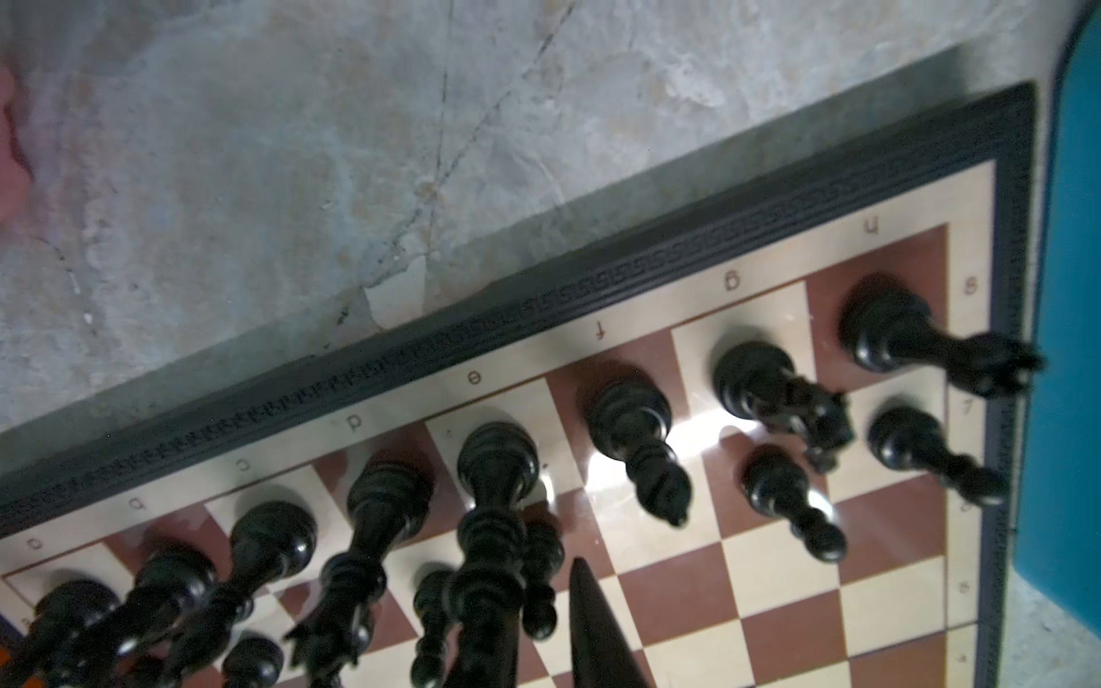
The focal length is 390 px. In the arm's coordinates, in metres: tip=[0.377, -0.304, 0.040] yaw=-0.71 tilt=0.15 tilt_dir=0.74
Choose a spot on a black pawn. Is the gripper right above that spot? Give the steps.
Black pawn: at (540, 571)
Where the gripper would land: (540, 577)
Error right in the image ~ 0.000 m
Error up in the image ~ -0.004 m
Image right, in the arm's axes = (cos(yaw), sin(yaw)) = (cos(-0.71), sin(-0.71)) = (0.758, -0.652)
Image up, in the arm's axes = (-sin(yaw), cos(yaw)) = (0.652, 0.758)
Move = error right * image right + error up * image up = 0.000 * (0.758, -0.652) + (-0.004) * (0.652, 0.758) = (-0.003, -0.003) m
Goal = tip + move = (0.377, -0.304) + (-0.003, -0.003) = (0.374, -0.307) m
Distance to move = sqrt((-0.003)**2 + (-0.003)**2) = 0.004 m
Lined up (within 0.02 m)? 0.004 < 0.02, so yes
